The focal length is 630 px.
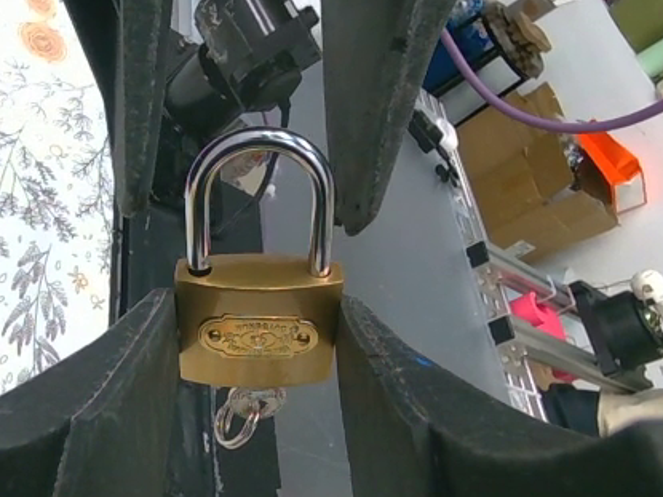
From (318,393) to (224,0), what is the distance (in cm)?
39.0

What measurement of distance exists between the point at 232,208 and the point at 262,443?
0.190 metres

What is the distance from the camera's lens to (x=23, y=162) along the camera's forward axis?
37.8 centimetres

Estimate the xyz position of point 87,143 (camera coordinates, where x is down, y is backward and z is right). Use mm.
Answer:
(-75, -426, -173)

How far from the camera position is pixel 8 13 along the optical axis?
42.4 cm

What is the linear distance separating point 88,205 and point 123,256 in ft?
0.136

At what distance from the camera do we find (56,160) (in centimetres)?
40.0

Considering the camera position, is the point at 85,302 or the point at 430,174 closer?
the point at 85,302

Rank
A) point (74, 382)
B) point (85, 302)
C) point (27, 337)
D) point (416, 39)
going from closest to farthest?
point (74, 382)
point (416, 39)
point (27, 337)
point (85, 302)

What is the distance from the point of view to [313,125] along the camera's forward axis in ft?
2.252

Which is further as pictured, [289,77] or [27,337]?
[289,77]

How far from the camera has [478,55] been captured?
2306 mm

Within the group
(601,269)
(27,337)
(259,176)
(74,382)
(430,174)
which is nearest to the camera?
(74,382)

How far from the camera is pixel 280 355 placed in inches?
5.67

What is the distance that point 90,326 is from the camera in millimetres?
365

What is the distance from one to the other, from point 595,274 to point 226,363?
2348 millimetres

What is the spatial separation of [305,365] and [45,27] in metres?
0.445

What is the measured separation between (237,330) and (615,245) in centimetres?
236.2

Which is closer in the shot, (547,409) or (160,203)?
(160,203)

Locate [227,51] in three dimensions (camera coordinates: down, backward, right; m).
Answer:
(-0.137, -0.428, -0.072)

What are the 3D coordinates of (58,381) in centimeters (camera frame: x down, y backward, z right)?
(1.9, -8.4, -3.8)

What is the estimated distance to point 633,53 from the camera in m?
2.464

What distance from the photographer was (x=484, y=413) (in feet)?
0.261
